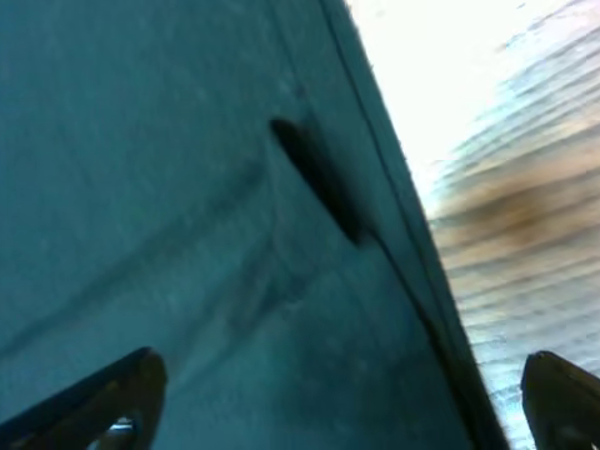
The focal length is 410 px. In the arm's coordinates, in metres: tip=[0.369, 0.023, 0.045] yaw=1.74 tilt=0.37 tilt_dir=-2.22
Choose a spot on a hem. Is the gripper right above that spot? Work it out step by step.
Hem: pixel (384, 238)
Spot straight below the gripper: (382, 297)
Error right in the image ≈ 0.001 m
Error up in the image ≈ 0.022 m
Image right, in the arm's axes = (cos(yaw), sin(yaw)) = (cos(1.74), sin(1.74)) = (-0.168, 0.986)
Image up, in the arm's axes = (-sin(yaw), cos(yaw)) = (-0.986, -0.168)
Move = error right * image right + error up * image up = 0.001 * (-0.168, 0.986) + 0.022 * (-0.986, -0.168) = (-0.022, -0.003) m
Target = tip + move = (0.369, 0.023) + (-0.022, -0.003) = (0.347, 0.020) m
Distance to move = sqrt((-0.022)^2 + (-0.003)^2) = 0.022 m
Lined up (within 0.02 m)? 0.022 >= 0.02, so no
